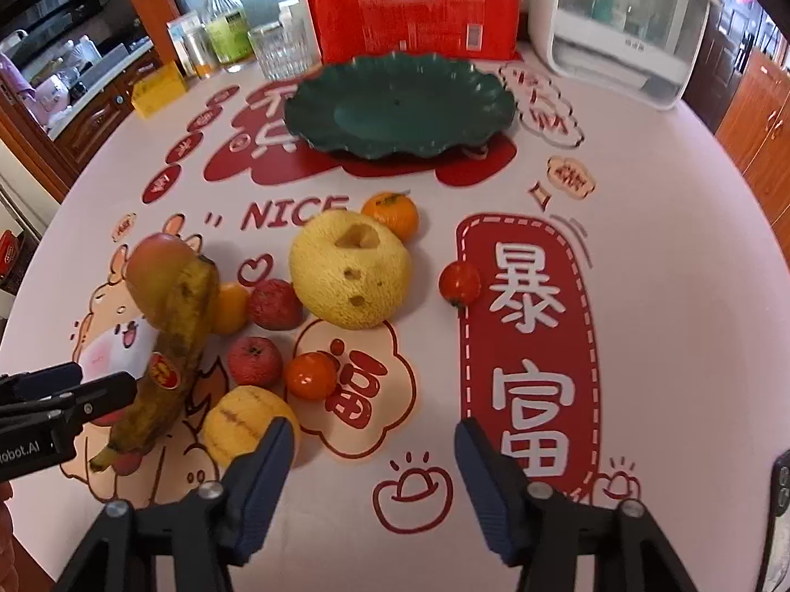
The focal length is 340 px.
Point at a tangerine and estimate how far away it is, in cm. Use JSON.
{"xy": [390, 214], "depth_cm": 20.6}
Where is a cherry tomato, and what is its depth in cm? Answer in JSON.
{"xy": [460, 283], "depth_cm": 19.5}
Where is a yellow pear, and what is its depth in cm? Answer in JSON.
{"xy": [351, 269], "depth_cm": 16.4}
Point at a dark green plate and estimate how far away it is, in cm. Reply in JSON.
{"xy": [401, 99], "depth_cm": 30.1}
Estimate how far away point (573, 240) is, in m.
0.223
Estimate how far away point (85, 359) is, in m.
0.234
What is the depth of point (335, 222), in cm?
17.8
